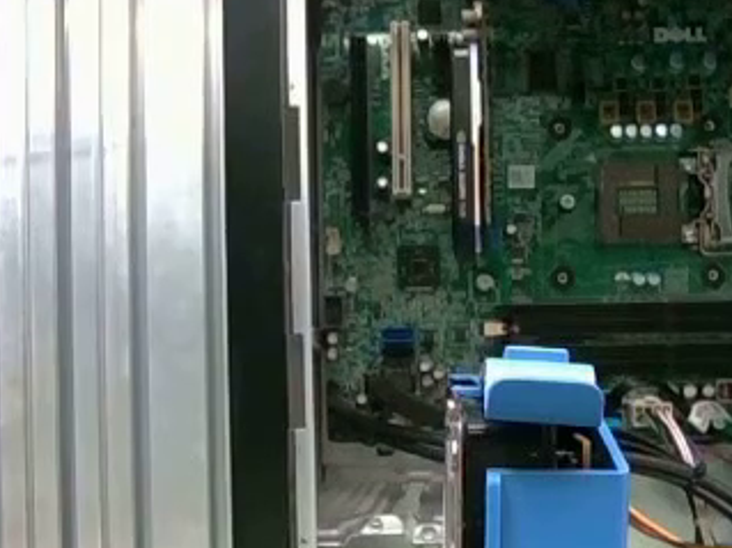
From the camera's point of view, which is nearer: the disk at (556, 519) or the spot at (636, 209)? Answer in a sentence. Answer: Of the disk at (556, 519) and the spot at (636, 209), nearest the camera position is the disk at (556, 519).
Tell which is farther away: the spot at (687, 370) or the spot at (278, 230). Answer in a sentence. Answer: Of the two, the spot at (687, 370) and the spot at (278, 230), the farther is the spot at (687, 370).
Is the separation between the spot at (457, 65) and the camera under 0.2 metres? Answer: no
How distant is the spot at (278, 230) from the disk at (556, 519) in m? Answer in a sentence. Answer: A string stretched from the disk at (556, 519) to the spot at (278, 230) would measure 0.20 metres.
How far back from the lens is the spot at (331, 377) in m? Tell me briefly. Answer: The depth at the spot at (331, 377) is 0.45 metres.
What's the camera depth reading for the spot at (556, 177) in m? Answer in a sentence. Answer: Looking through the camera, the spot at (556, 177) is about 0.45 metres away.
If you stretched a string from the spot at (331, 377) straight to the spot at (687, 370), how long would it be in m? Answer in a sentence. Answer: Measured point to point, the spot at (331, 377) and the spot at (687, 370) are 0.17 metres apart.
